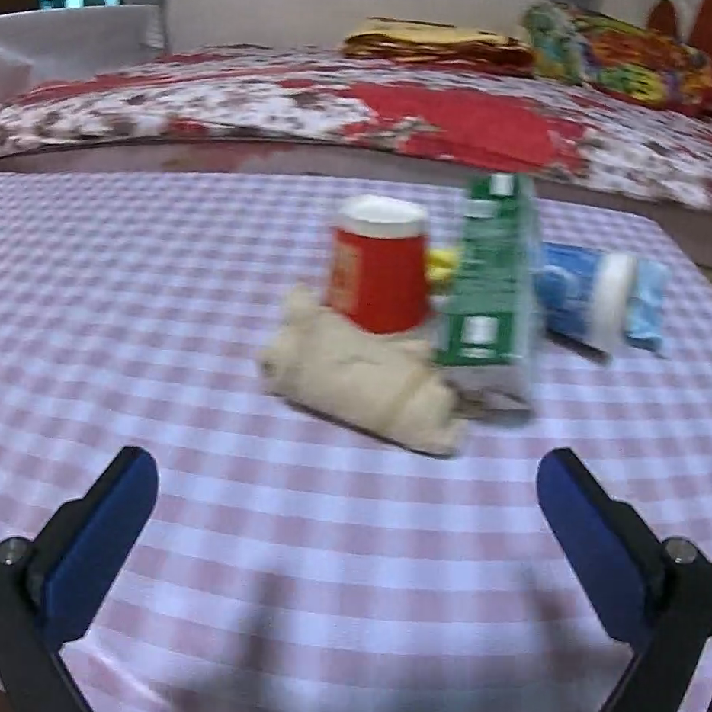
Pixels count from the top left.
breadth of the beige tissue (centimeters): 4.8
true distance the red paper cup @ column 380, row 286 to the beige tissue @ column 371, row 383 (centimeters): 6.0
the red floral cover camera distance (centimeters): 52.8
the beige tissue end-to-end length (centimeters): 9.7
